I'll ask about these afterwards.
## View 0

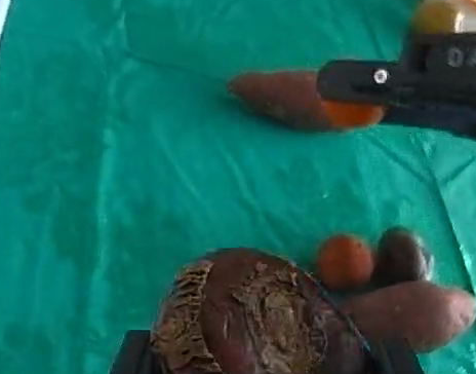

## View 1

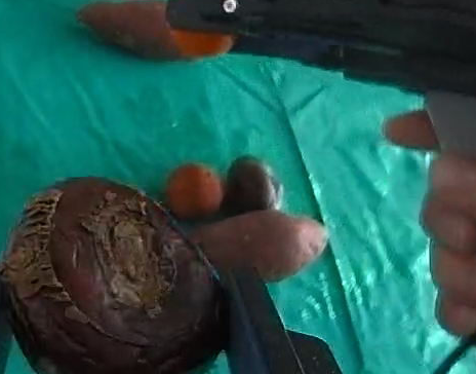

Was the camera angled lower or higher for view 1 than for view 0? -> Lower
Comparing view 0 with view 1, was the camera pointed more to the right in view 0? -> No
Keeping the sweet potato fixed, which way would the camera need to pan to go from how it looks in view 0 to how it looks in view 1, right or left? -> Right
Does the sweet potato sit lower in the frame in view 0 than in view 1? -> Yes
